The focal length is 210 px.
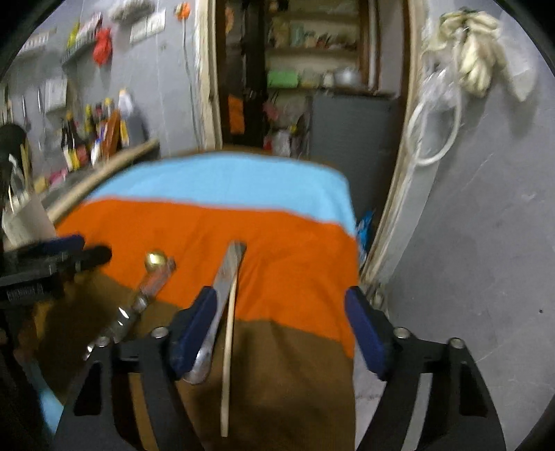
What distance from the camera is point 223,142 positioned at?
74.8cm

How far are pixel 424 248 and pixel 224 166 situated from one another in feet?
2.444

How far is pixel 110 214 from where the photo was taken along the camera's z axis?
0.903 ft

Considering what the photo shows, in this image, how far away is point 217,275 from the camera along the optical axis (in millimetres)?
199

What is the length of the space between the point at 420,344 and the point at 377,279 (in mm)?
1078

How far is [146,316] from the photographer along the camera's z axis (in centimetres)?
15.7

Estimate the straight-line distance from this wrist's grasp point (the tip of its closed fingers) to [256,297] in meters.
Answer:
0.063

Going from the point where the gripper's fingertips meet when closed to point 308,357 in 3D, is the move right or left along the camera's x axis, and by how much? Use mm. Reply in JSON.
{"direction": "right", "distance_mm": 22}

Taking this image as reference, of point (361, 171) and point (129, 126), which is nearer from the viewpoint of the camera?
point (129, 126)

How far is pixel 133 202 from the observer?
296 mm

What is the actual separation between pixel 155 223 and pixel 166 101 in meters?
0.621

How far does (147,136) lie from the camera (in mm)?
681

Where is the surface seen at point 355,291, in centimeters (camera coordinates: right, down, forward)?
(3.9, 3.0, 10.3)

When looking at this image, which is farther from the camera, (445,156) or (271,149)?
(271,149)

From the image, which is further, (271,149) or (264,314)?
(271,149)

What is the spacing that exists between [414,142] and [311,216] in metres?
0.573

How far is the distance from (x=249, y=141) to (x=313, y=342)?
1479 mm

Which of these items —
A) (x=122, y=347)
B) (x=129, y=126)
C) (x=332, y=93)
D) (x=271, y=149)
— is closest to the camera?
(x=122, y=347)

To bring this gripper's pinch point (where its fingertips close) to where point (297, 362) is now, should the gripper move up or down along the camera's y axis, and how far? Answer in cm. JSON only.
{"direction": "down", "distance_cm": 5.9}

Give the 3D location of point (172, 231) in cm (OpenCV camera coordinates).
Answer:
(-13.5, -0.3, 24.7)

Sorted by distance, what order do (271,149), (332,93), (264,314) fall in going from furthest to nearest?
(271,149), (332,93), (264,314)

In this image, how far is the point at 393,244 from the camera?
85.0 cm

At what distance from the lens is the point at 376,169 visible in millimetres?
1030

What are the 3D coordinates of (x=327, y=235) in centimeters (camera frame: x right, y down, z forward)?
(5.8, 0.2, 25.3)

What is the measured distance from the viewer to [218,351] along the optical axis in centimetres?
13.9

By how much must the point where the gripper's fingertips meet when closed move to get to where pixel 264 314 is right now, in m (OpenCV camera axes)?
(-0.013, 0.031, 0.042)

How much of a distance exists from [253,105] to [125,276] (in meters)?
1.401
